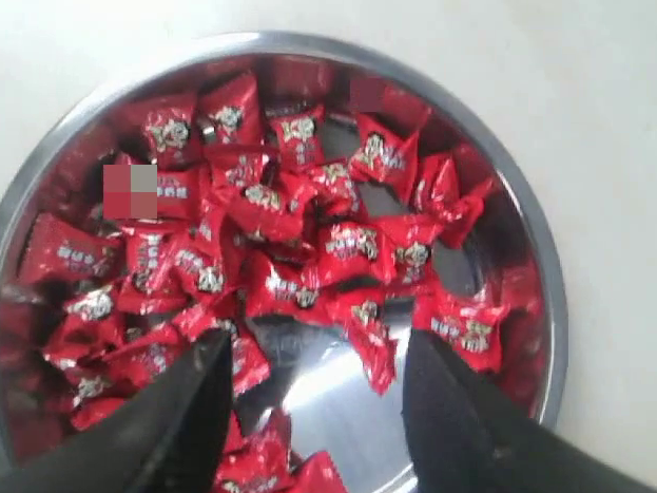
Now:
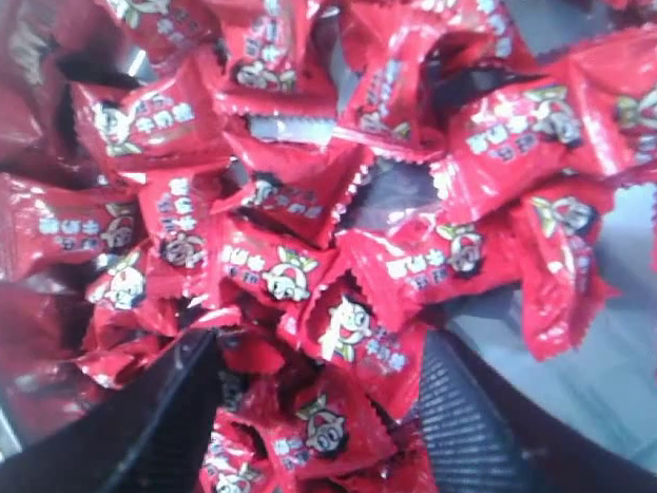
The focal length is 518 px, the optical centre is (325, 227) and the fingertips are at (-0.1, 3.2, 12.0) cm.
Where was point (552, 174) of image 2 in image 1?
[361, 274]
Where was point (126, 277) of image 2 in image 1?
[100, 299]
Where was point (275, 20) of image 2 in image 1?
[244, 167]
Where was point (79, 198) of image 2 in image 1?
[88, 239]
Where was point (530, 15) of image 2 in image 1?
[371, 195]
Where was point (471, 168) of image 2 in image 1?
[323, 259]
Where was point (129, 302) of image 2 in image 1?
[98, 317]
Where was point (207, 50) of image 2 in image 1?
[205, 167]
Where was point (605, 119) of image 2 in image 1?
[390, 254]
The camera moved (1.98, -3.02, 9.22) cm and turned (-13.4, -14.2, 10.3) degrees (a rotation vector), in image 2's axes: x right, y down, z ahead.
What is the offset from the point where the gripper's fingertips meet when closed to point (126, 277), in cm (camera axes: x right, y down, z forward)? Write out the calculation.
Match in image 1: (100, 299)
Lens distortion: small
Without the rotation = (100, 299) rotated by (13.4, 14.2, -10.3) degrees = (246, 202)
Disparity in x = 246 − 126 = 120 px
Pixels from centre = 246 − 325 = -79 px
Depth = (focal length × move right − pixels from centre × move ahead) ÷ disparity = (518 × 1.98 − (-79) × 9.22) ÷ 120 = (1025.64 − (-728.38)) ÷ 120 = 1754.02 ÷ 120 = 14.6 cm
Right of the camera = (x − centre x) × depth ÷ focal length = (126 − 325) × 14.6 ÷ 518 = -5.6 cm
Down from the camera = (y − centre y) × depth ÷ focal length = (277 − 227) × 14.6 ÷ 518 = 1.4 cm
From the fingertips = (right, down, depth) − fingertips = (-5.6, 1.4, 14.6) − (-0.1, 3.2, 12.0) = (-5.5, -1.8, 2.6) cm
If I closed now, would that point be between the fingertips? no
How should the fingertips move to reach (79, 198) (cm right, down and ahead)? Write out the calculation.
Match in image 1: (88, 239)
Lens distortion: small
Without the rotation = (88, 239) rotated by (13.4, 14.2, -10.3) degrees = (223, 149)
Disparity in x = 223 − 79 = 144 px
Pixels from centre = 223 − 325 = -102 px
Depth = (focal length × move right − pixels from centre × move ahead) ÷ disparity = (518 × 1.98 − (-102) × 9.22) ÷ 144 = (1025.64 − (-940.44)) ÷ 144 = 1966.08 ÷ 144 = 13.7 cm
Right of the camera = (x − centre x) × depth ÷ focal length = (79 − 325) × 13.7 ÷ 518 = -6.5 cm
Down from the camera = (y − centre y) × depth ÷ focal length = (198 − 227) × 13.7 ÷ 518 = -0.8 cm
From the fingertips = (right, down, depth) − fingertips = (-6.5, -0.8, 13.7) − (-0.1, 3.2, 12.0) = (-6.4, -4.0, 1.7) cm
If I closed now, would that point be between the fingertips? no
